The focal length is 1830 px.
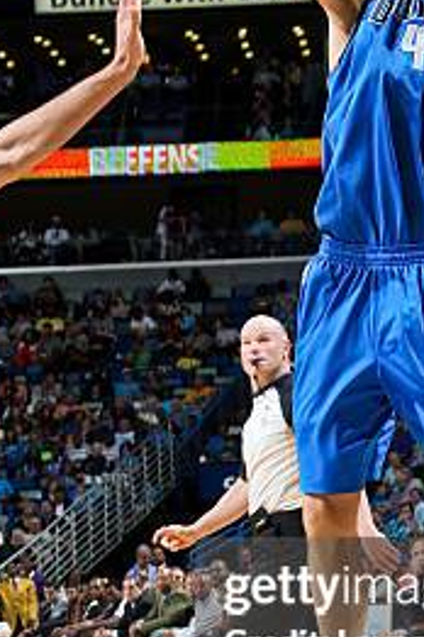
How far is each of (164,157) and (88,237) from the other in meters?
2.06

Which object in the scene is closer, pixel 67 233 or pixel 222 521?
pixel 222 521

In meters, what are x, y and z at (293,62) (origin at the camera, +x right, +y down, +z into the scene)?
(1.54, -4.83, 34.53)

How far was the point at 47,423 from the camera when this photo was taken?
28.3 metres

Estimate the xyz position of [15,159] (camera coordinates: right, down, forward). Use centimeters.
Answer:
(-57, -46, 534)

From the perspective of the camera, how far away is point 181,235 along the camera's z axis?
32242 millimetres

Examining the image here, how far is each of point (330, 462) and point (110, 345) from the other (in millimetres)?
25784

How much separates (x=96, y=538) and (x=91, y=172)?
873 cm

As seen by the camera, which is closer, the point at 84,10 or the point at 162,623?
the point at 162,623

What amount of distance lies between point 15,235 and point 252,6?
6111 mm

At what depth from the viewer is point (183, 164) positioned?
31.6 meters

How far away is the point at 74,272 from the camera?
109ft

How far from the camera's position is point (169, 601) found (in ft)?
56.4

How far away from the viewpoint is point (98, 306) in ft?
105

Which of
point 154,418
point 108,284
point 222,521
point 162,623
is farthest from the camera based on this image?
point 108,284

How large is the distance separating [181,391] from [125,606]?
11.0 meters

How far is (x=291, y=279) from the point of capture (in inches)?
1276

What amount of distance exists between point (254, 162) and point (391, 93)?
26.7m

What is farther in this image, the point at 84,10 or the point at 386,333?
the point at 84,10

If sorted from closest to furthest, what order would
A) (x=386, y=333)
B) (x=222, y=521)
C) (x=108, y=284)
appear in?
1. (x=386, y=333)
2. (x=222, y=521)
3. (x=108, y=284)

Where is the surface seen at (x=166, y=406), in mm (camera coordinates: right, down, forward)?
(-703, 1372, 28585)

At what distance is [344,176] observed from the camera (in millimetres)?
4803

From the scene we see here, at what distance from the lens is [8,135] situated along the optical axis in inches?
213
